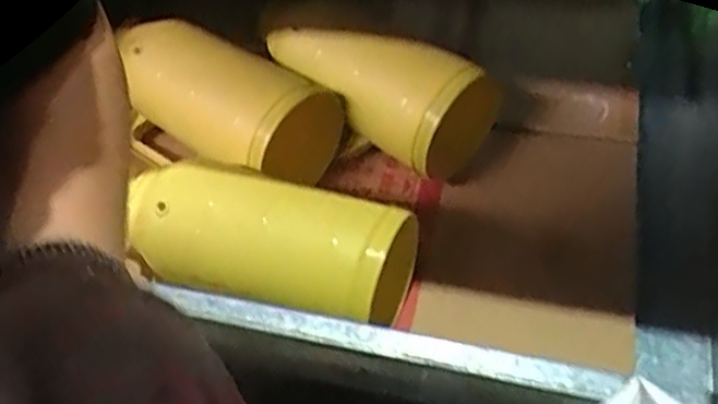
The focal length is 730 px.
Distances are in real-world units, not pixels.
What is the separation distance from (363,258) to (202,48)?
406 millimetres

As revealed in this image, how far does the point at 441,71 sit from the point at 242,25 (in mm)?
329

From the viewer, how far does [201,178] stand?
834 mm

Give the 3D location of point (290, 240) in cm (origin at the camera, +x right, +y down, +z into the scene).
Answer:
(-7.2, 4.1, 77.1)

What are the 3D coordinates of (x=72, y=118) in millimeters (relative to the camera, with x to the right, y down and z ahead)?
(-140, -41, 359)

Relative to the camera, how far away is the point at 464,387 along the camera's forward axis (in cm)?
78.5

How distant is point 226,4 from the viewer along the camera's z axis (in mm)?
1061

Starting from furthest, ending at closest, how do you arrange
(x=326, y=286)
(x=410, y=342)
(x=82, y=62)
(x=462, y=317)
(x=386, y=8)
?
1. (x=386, y=8)
2. (x=462, y=317)
3. (x=326, y=286)
4. (x=410, y=342)
5. (x=82, y=62)

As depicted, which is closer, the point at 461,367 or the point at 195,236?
the point at 461,367

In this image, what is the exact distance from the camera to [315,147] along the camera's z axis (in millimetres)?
971

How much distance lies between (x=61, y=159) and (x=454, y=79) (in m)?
0.632

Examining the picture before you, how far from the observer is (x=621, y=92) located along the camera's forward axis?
3.691 ft

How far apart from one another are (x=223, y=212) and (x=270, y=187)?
58 mm

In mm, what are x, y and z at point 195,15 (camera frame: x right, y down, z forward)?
(-234, -267, 1054)

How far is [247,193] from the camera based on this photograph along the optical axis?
0.808 metres

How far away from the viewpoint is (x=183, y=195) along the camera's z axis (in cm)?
81.8

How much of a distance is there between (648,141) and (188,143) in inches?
25.26

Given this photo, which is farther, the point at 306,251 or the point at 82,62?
the point at 306,251

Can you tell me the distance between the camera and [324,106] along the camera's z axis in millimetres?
962

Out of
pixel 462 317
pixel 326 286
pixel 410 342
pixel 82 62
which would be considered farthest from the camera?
pixel 462 317

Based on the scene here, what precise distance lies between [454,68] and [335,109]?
16.1 centimetres

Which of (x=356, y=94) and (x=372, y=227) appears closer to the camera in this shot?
(x=372, y=227)

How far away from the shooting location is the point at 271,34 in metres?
1.028
